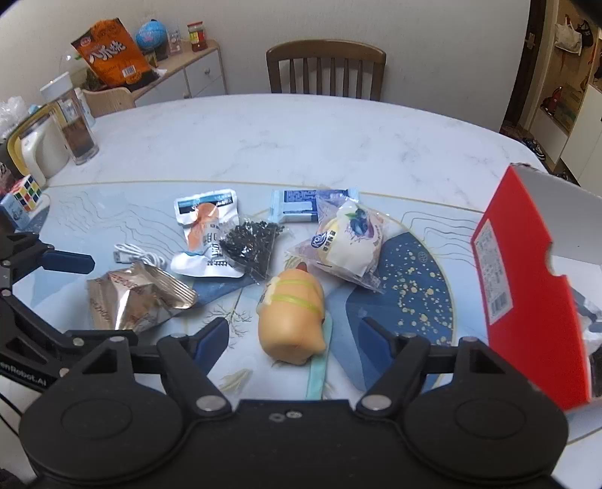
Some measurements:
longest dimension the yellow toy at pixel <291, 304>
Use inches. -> 2.7 in
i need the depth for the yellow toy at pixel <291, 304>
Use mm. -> 179 mm
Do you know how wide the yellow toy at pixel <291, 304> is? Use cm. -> 4.5 cm
